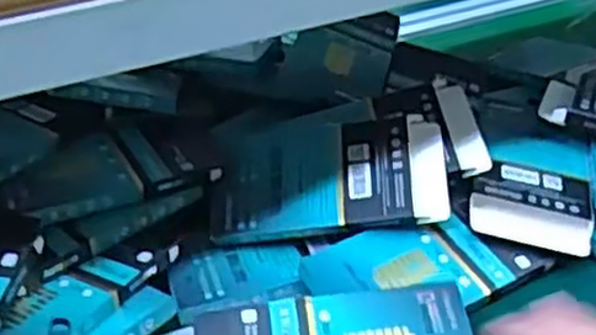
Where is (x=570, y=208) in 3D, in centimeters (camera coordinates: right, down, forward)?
(17.5, 2.6, 55.3)

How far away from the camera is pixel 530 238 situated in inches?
21.43

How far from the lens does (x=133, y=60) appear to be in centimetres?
43.6

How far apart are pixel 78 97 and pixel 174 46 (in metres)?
0.179

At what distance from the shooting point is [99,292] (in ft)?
1.647

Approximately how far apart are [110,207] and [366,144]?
17.1 centimetres

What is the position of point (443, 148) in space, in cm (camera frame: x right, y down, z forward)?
(9.7, -1.3, 56.9)

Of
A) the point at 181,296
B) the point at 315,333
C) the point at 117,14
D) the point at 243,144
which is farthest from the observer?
the point at 243,144

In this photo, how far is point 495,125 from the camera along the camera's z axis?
626 mm

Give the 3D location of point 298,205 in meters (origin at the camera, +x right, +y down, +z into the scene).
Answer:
(0.000, 0.024, 0.559)

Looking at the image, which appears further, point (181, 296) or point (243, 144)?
point (243, 144)

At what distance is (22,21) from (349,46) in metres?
0.331

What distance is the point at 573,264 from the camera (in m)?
0.547

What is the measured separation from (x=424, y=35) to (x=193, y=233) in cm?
41.9

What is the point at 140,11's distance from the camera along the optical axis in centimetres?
41.8

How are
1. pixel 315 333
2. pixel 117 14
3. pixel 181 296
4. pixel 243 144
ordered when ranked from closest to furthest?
pixel 117 14 < pixel 315 333 < pixel 181 296 < pixel 243 144

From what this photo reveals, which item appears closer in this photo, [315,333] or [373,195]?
[315,333]

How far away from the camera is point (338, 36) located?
2.226ft

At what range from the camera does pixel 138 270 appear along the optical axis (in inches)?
20.45

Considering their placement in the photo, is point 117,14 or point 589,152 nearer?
point 117,14

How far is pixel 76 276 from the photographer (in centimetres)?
51.5

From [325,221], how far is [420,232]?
6.1 centimetres

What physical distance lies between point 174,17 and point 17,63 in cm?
8.0
